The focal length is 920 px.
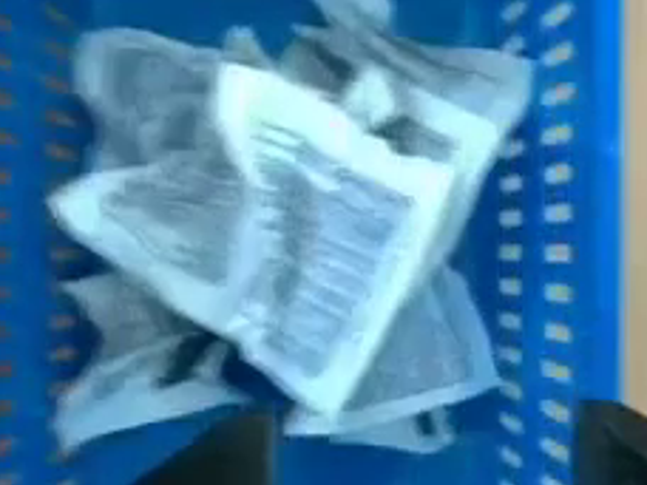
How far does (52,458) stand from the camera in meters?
0.185

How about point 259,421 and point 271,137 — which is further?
point 271,137

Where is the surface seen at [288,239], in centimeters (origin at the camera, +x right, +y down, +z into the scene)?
(-0.7, 0.0, 18.2)

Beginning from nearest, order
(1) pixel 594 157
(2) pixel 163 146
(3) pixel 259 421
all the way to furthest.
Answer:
1. (3) pixel 259 421
2. (1) pixel 594 157
3. (2) pixel 163 146

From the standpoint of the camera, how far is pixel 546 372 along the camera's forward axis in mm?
166

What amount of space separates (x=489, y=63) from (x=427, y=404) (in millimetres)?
68

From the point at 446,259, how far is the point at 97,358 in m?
0.076

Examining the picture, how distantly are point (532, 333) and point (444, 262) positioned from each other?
2.8 cm

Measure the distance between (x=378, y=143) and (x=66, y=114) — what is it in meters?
0.066

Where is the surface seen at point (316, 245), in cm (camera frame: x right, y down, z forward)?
(-0.1, 0.1, 18.2)

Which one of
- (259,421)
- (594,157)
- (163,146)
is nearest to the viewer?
(259,421)

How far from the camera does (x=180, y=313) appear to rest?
195mm

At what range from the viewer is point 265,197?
180 millimetres

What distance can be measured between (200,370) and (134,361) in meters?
0.014

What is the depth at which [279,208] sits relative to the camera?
0.181 m

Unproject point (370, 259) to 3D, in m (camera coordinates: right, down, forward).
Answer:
(0.009, 0.003, 0.180)

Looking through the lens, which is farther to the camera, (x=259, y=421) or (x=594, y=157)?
(x=594, y=157)

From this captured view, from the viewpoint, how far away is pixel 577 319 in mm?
154

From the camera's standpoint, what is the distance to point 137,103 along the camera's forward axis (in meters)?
0.197

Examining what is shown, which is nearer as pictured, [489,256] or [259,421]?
[259,421]

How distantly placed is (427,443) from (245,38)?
92 mm

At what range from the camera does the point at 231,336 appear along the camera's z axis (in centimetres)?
18.5

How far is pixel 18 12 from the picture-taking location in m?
0.173
